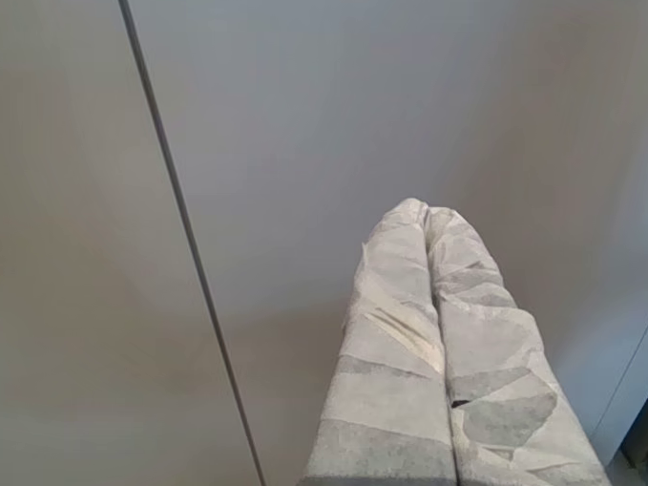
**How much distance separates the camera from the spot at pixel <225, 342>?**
53.7 centimetres.

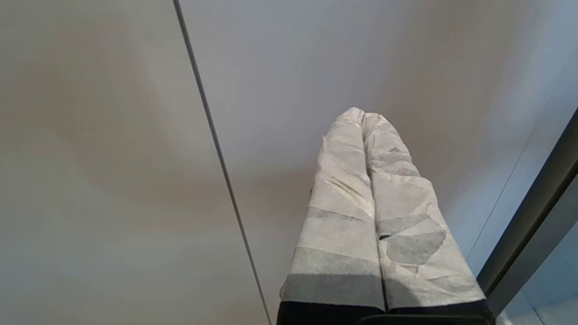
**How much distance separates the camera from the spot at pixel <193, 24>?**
34.7 centimetres.

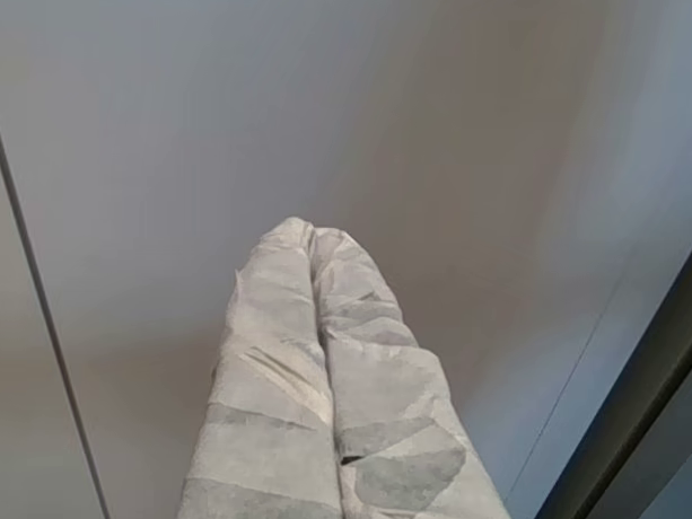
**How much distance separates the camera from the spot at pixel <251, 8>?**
36.3 centimetres.

